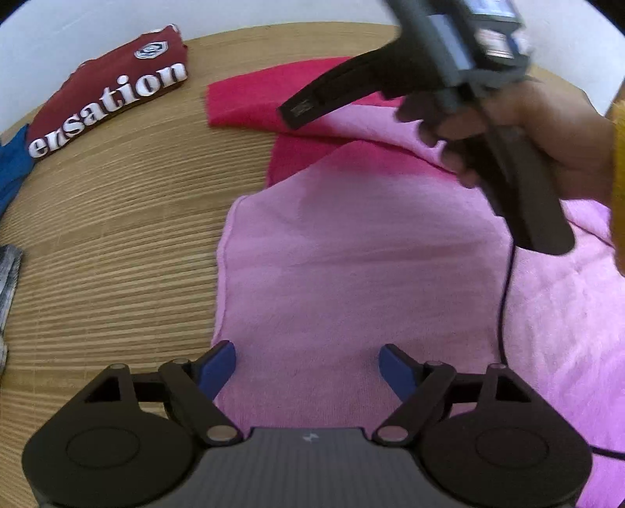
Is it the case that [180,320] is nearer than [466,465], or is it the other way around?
[466,465]

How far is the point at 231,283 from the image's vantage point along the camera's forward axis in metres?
0.174

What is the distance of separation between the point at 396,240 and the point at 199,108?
254 millimetres

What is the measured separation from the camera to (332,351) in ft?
0.500

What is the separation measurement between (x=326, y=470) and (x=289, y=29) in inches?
23.06

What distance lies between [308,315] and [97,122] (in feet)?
1.216

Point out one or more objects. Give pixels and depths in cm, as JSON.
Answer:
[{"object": "wooden counter", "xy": [117, 242], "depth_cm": 19.0}]

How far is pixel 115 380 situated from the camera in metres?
0.072

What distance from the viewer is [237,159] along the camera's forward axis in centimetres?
23.0

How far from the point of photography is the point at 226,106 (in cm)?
27.0

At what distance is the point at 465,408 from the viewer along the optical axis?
0.128 metres

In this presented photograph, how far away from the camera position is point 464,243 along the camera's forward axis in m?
0.183

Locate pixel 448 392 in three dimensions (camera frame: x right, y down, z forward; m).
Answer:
(0.043, 0.042, 0.076)

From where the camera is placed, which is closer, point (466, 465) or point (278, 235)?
point (466, 465)

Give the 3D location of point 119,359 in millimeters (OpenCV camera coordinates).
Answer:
(-124, 65, 148)

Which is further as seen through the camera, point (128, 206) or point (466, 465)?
point (128, 206)

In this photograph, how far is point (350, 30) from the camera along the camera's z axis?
0.415m

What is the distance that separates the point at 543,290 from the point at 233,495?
0.222 metres
